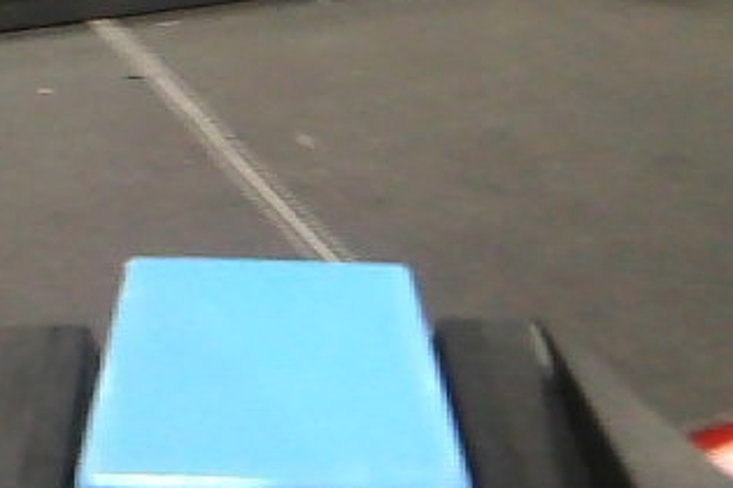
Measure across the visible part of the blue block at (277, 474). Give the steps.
Physical size ~ 3.0 cm
Edge pixels: (77, 474), (471, 474)
Size in the image = 471 - 77 = 394 px
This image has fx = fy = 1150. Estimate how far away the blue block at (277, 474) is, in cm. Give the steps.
Distance = focal length * physical size / size in the image = 1150 * 3.0 / 394 = 8.8 cm
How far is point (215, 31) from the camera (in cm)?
128.8
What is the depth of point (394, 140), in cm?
99.2
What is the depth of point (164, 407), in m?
0.09
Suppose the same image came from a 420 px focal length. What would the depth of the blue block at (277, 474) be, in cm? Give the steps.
Distance = focal length * physical size / size in the image = 420 * 3.0 / 394 = 3.2 cm
